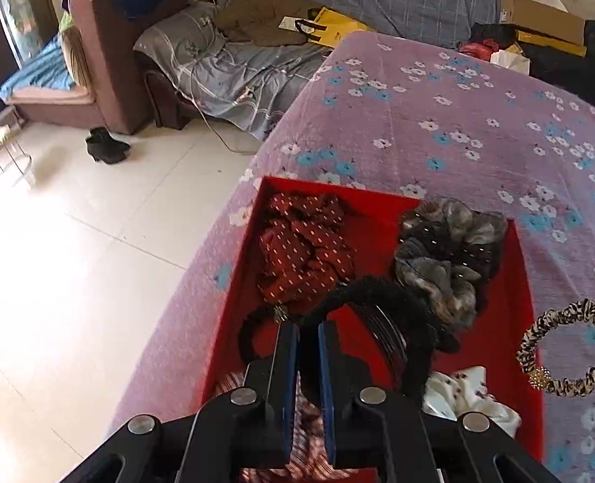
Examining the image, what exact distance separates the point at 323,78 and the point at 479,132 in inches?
9.38

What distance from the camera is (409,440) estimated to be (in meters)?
0.061

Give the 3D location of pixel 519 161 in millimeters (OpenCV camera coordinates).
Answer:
(293, -107, 359)

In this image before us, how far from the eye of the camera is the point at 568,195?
32.8 centimetres

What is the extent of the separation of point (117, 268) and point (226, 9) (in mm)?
1347

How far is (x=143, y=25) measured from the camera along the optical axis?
4.106 ft

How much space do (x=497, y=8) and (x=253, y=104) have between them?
121.5cm

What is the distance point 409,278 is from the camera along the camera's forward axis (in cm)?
21.7

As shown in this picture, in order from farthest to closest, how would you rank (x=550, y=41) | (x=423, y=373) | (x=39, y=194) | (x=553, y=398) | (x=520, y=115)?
(x=39, y=194) → (x=550, y=41) → (x=520, y=115) → (x=553, y=398) → (x=423, y=373)

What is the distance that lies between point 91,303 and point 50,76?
1.569 m

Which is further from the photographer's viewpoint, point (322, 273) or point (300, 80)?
point (300, 80)

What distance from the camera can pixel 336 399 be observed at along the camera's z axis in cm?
7.9

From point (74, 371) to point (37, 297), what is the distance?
16.67 inches

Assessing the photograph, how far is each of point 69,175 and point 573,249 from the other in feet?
6.719

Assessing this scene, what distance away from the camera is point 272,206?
0.257 m

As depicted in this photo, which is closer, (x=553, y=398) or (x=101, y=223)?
(x=553, y=398)

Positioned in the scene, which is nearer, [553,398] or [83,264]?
[553,398]

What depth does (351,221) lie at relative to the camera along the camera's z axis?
285 millimetres

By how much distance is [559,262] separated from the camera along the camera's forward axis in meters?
0.272

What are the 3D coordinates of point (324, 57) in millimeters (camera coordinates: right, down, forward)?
(105, -758, 1212)

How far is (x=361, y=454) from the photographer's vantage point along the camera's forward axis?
0.066 m

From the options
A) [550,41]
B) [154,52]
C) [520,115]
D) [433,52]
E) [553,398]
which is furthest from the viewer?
[154,52]

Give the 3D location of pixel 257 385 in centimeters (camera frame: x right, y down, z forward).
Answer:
(-1.2, 4.1, 8.7)
